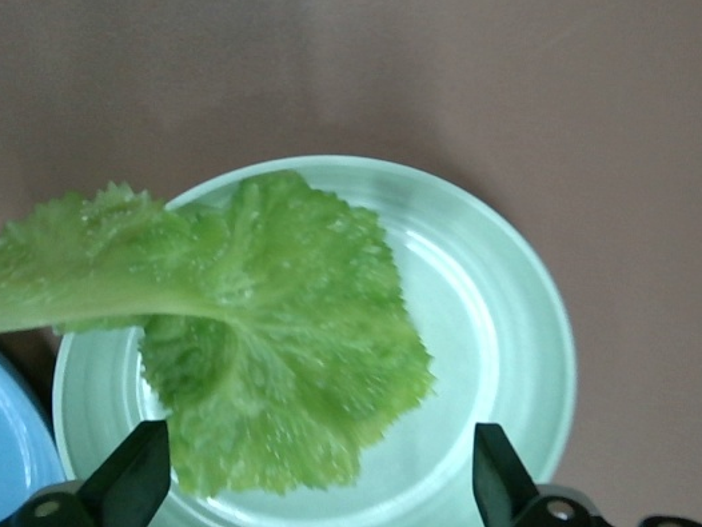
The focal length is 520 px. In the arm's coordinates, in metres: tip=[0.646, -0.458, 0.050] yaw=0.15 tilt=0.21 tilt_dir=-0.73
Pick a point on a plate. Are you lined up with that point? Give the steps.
Plate: at (487, 311)
Going straight down, the gripper lands at: (313, 393)
Error right in the picture: about 0.073 m
Error up in the picture: about 0.025 m
Picture right, in the arm's axes = (cos(yaw), sin(yaw)) = (cos(0.15), sin(0.15)) = (0.989, 0.149)
Picture up, in the arm's axes = (-sin(yaw), cos(yaw)) = (-0.149, 0.989)
Move = error right * picture right + error up * picture up = 0.073 * (0.989, 0.149) + 0.025 * (-0.149, 0.989) = (0.068, 0.036) m
Goal = tip + move = (0.646, -0.458) + (0.068, 0.036) = (0.714, -0.422) m
Length of the move = sqrt(0.068^2 + 0.036^2) = 0.077 m
Lined up (within 0.02 m)? 0.077 >= 0.02, so no
